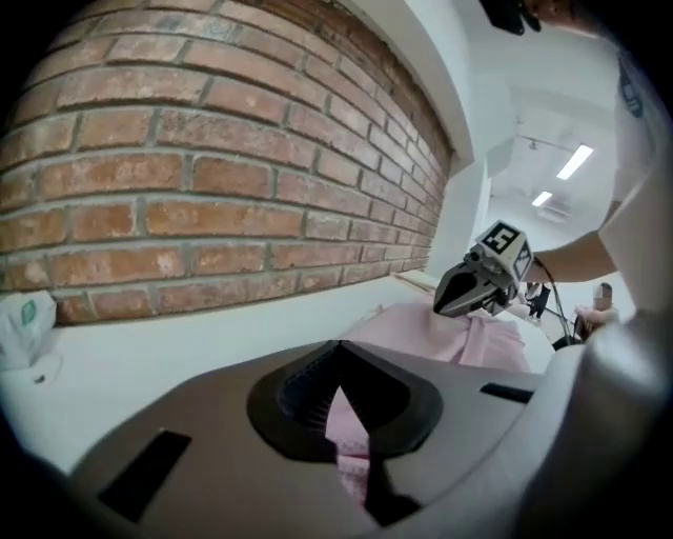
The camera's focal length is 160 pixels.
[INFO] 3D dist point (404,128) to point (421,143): 5.2 inches
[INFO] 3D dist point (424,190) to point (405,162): 7.7 inches
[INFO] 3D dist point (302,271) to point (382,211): 10.7 inches
